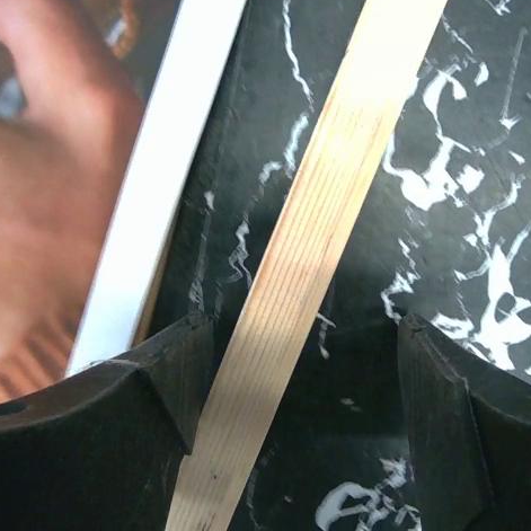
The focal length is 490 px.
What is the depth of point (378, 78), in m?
0.134
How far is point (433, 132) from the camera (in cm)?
14.6
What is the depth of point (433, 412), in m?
0.100
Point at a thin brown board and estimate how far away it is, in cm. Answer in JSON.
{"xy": [262, 330], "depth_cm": 13.2}
